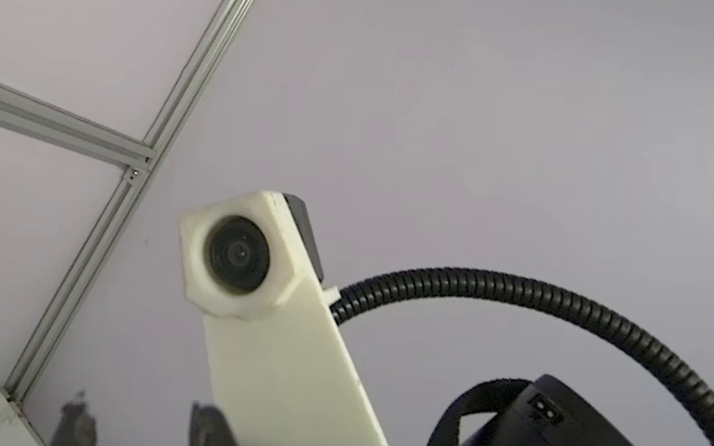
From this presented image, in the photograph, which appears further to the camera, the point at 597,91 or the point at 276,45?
the point at 276,45

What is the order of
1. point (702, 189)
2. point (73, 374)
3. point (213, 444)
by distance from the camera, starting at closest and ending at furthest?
point (213, 444), point (702, 189), point (73, 374)

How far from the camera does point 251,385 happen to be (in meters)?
0.188

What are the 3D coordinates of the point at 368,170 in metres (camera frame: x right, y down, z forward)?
(0.009, -0.063, 0.800)

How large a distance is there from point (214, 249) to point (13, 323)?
764mm

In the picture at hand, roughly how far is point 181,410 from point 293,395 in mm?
700

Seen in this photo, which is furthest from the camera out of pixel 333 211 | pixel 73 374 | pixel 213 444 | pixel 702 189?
pixel 73 374

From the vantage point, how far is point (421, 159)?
2.590 feet

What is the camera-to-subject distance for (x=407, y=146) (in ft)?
2.601

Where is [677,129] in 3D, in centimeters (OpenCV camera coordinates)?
(30.5, -9.8, 74.1)

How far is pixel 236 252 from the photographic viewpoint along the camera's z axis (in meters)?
0.188

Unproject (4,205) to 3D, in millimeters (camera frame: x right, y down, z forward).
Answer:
(-420, -9, 656)

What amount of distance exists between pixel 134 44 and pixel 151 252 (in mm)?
295

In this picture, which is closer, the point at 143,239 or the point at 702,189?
the point at 702,189

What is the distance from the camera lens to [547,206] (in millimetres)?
762

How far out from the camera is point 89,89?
2.182ft

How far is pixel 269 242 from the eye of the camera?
185 millimetres

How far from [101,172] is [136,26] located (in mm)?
219

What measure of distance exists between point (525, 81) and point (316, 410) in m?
0.648

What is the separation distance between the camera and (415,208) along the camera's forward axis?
2.587ft

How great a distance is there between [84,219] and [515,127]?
567mm

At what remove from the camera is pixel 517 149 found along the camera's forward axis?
2.523 ft

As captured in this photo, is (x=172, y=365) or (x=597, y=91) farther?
(x=172, y=365)
